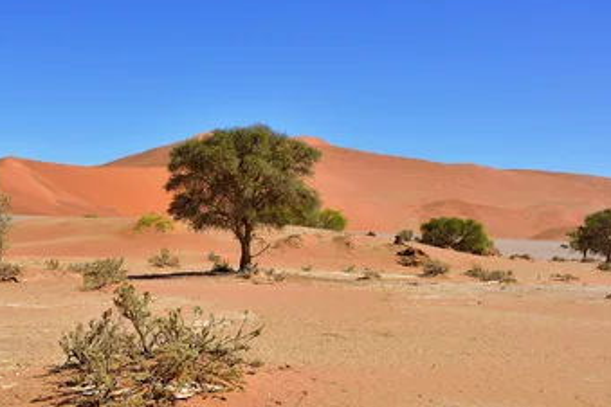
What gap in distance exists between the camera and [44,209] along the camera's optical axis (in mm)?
69185

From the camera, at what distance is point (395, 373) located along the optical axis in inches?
398

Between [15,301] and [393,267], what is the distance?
19.1 metres

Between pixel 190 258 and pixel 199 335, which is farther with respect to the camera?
pixel 190 258

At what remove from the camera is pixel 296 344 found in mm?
12341

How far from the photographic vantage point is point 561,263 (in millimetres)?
40490

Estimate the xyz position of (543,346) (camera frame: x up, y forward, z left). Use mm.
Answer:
(-2404, 13193, -3983)

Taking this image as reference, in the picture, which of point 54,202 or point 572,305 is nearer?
point 572,305

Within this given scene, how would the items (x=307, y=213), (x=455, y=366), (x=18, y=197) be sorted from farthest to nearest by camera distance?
1. (x=18, y=197)
2. (x=307, y=213)
3. (x=455, y=366)

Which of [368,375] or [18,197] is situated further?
[18,197]

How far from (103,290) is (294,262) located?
14152mm

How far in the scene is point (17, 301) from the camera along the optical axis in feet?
56.5

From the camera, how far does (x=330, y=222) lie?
47837mm

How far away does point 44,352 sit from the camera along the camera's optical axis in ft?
34.4

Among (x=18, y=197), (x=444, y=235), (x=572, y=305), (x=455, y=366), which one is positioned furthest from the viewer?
(x=18, y=197)

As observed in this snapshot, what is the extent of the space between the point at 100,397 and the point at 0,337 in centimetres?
506

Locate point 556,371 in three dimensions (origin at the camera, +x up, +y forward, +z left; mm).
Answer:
(-2304, 10776, -3415)

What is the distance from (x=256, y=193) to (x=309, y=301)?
7.62 meters

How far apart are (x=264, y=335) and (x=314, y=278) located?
14189mm

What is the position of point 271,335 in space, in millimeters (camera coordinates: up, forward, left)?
(-2321, 13251, 618)

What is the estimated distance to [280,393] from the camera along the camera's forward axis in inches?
335

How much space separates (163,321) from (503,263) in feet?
99.1

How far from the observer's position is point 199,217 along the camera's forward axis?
26.8m
